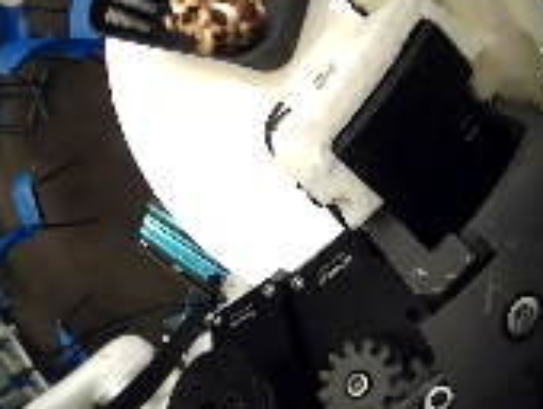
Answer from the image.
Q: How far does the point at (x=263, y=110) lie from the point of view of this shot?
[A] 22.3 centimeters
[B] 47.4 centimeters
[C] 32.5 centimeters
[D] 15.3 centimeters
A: C
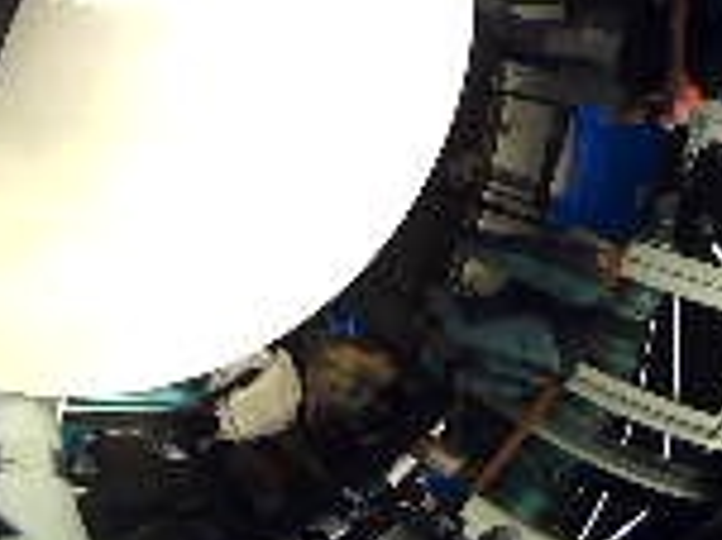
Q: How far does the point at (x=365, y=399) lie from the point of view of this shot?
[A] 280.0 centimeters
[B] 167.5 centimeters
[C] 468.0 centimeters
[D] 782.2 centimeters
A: B
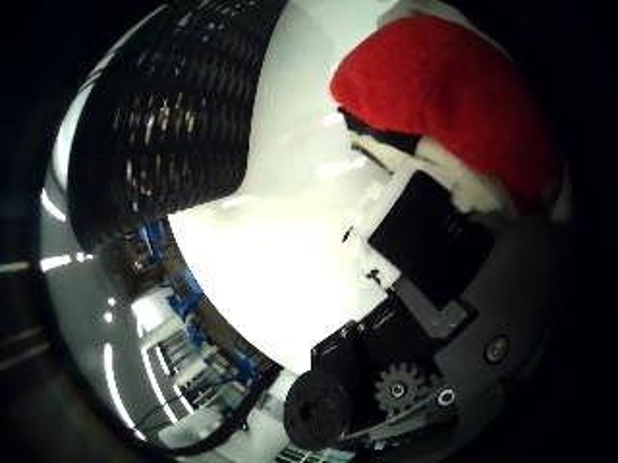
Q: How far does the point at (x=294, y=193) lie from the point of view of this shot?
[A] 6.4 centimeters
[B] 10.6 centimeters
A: B
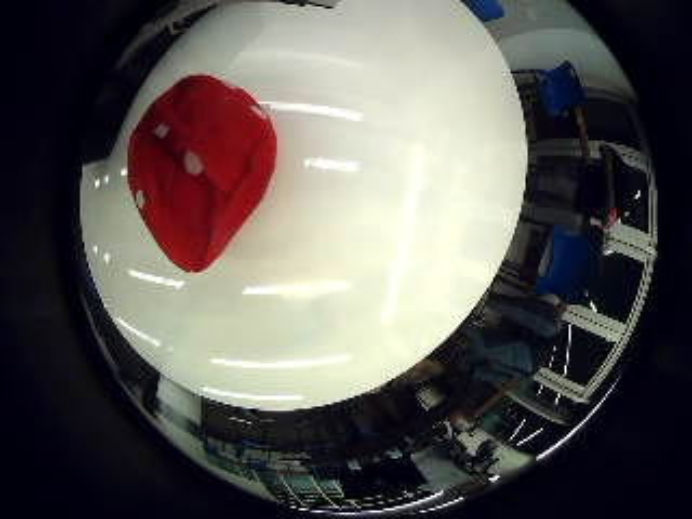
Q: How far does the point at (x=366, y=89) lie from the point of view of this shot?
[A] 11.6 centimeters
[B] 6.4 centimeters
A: A
